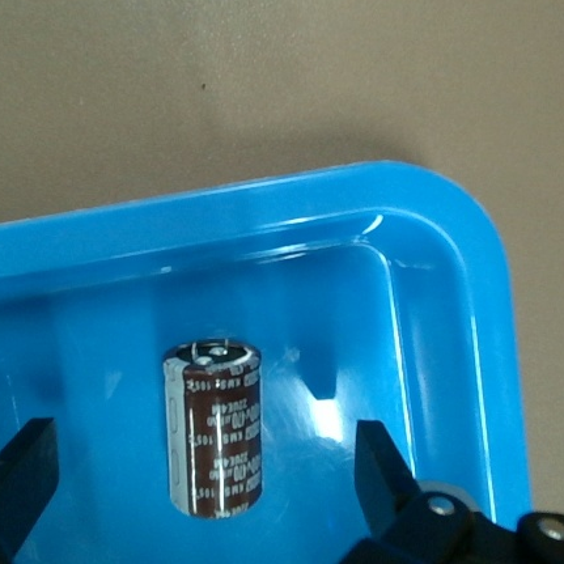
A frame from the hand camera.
From the lens, the upright capacitor at (212, 428) is about 14.4cm away.
To grasp the upright capacitor at (212, 428), the gripper must open about 2.8cm.
The object referred to as the upright capacitor at (212, 428) is roughly 5.3cm long.
